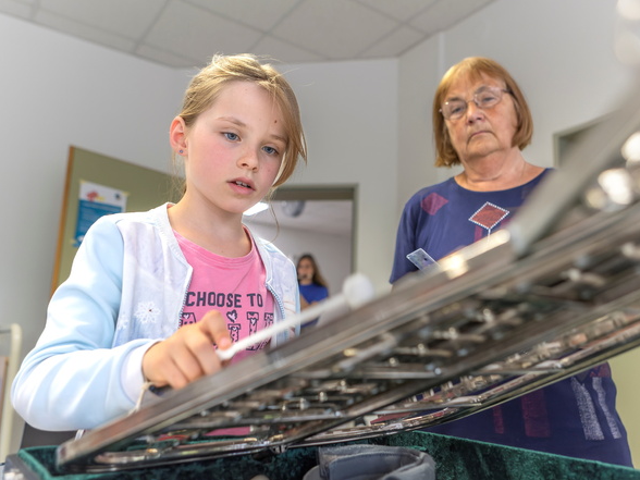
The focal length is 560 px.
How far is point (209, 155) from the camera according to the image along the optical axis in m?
0.85

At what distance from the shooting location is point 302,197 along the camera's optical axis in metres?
3.53

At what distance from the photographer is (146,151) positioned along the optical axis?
3506mm

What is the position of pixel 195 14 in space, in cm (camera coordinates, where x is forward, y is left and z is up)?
(298, 67, 121)

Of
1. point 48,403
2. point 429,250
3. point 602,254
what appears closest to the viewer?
point 602,254

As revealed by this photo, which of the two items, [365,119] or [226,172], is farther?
[365,119]

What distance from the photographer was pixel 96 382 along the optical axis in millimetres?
500

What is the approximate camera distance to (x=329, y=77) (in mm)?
3520

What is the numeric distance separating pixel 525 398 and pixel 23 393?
73 centimetres

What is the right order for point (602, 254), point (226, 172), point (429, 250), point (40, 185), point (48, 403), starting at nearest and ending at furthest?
point (602, 254) < point (48, 403) < point (226, 172) < point (429, 250) < point (40, 185)

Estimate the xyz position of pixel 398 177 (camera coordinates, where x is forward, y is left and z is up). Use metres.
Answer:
(3.29, -0.47, 0.37)

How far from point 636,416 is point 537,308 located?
1957 mm

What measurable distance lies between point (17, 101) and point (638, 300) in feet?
11.0

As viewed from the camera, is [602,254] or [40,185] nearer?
[602,254]

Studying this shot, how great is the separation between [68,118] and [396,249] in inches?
104

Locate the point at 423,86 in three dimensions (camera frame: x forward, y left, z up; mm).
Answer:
(3182, -595, 879)

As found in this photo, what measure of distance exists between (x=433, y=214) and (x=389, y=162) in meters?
2.22

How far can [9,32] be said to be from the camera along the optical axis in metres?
3.05

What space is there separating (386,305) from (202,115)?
68 centimetres

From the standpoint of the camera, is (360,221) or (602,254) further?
(360,221)

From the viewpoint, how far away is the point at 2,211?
9.62 feet

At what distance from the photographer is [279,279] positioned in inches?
38.0

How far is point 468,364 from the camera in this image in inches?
17.8
